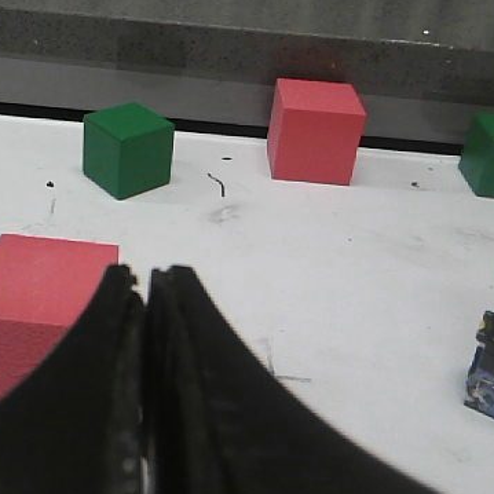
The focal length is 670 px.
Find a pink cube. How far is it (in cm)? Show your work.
Location: (318, 116)
Opposite edges: (311, 180), (320, 82)
Apparent size = √((320 − 311)² + (180 − 82)²) = 98 px
Actual size ≈ 7.9 cm
Depth = focal length × actual size / apparent size = 670 × 7.9 / 98 = 54.0 cm
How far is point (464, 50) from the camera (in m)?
0.532
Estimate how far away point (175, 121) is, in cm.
58.8
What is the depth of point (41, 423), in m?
0.067
